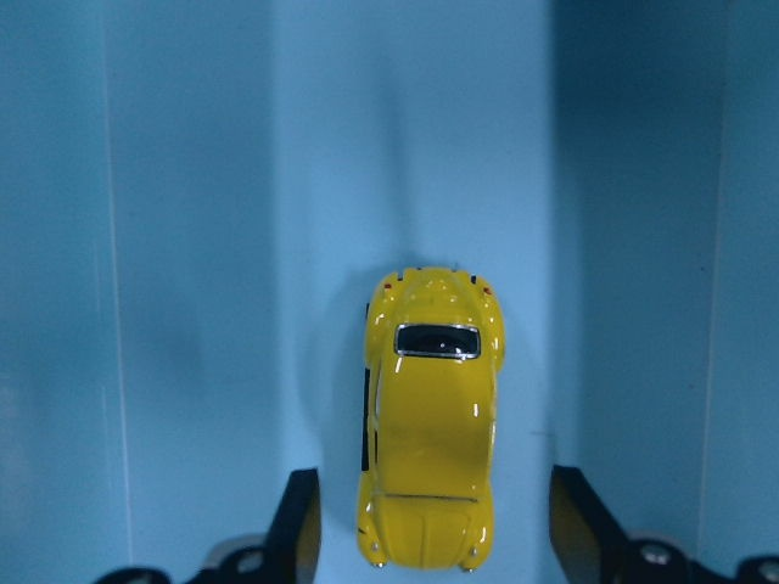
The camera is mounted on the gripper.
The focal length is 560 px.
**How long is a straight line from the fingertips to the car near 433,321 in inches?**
Around 2.0in, I'd say.

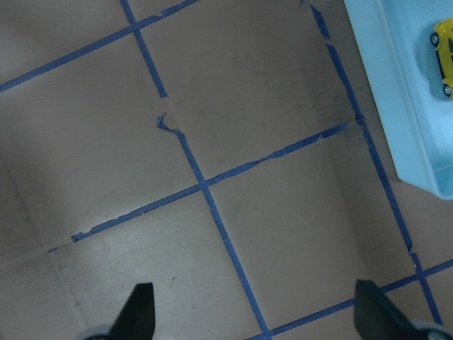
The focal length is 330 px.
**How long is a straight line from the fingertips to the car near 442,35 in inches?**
Around 17.1in, I'd say.

